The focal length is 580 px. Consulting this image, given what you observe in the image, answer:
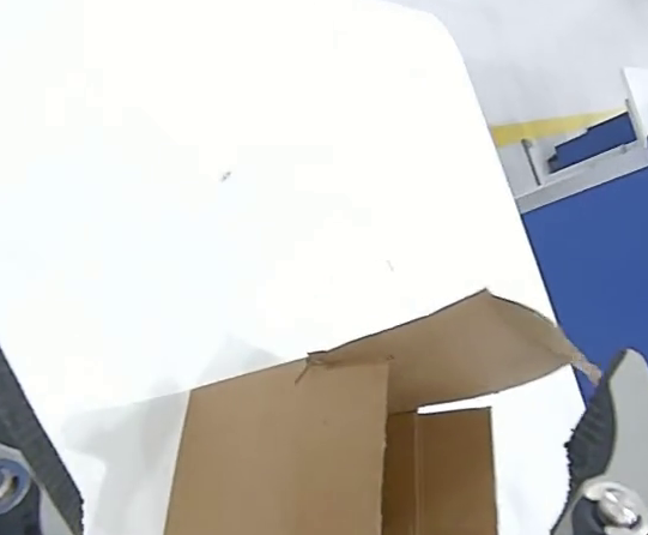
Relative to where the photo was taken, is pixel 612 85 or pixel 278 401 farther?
pixel 612 85

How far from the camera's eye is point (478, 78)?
272.9 centimetres

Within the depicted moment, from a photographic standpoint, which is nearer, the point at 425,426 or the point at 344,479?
the point at 344,479

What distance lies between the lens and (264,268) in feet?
1.12

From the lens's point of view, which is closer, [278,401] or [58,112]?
[278,401]

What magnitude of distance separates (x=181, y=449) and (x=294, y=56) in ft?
0.96

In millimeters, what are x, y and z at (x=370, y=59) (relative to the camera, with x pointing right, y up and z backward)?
(40, 179, -517)

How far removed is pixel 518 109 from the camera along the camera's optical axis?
3.04m

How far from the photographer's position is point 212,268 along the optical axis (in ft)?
1.02

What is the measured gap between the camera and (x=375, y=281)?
1.396ft

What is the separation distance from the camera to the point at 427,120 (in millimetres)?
567

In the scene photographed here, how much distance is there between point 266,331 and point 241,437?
3.64 inches

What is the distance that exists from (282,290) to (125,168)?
0.11 metres

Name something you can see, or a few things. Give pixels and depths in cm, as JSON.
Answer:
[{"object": "carton", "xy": [285, 476], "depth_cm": 22.0}]

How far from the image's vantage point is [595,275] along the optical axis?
1121 millimetres

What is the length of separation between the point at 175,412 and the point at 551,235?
3.419 ft

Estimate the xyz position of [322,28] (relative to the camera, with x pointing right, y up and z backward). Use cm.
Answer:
(-0.1, 18.7, -47.0)

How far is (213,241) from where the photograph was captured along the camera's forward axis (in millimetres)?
319
